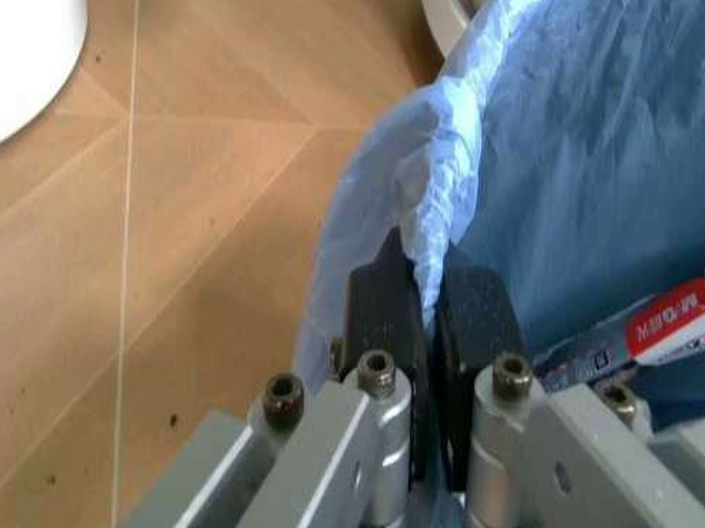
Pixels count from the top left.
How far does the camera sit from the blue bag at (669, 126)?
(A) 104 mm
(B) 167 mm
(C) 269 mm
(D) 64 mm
B

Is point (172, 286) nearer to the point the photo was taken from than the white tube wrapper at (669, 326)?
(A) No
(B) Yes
A

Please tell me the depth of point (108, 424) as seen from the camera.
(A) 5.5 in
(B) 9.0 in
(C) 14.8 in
C

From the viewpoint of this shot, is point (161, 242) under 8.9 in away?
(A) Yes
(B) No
B

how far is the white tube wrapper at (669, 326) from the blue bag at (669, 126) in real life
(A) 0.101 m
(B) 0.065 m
B

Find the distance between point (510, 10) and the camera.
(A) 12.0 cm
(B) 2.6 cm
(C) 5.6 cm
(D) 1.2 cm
A

